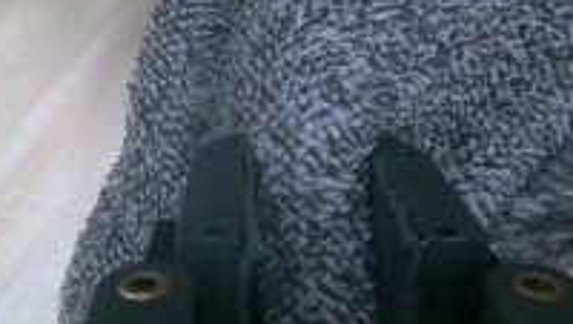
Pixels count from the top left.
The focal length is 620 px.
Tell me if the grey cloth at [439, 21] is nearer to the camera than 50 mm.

nope

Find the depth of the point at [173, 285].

6.8 cm

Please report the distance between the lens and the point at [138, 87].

11.6 cm

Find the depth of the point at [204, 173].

8.5 cm

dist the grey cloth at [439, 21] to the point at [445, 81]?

0.9 cm

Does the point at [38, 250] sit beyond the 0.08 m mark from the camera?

yep

